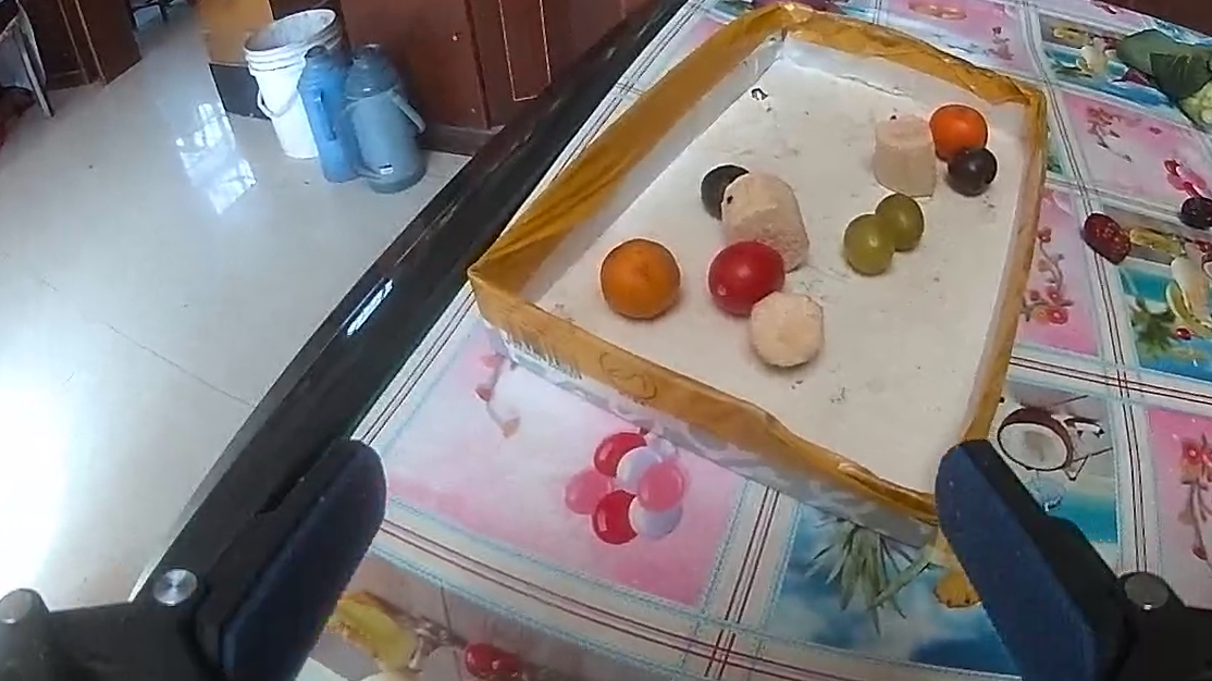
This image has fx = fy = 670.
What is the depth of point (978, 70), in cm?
36.8
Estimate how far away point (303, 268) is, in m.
1.434
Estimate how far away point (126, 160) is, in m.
1.887
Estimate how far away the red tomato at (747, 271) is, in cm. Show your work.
Actual span ≈ 3.1 cm
Edges: (714, 298), (775, 250)
Span in pixels = √((775 - 714)² + (298 - 250)²) = 78 px
Distance = focal length × actual span / span in pixels = 670 × 3.1 / 78 = 26.6 cm
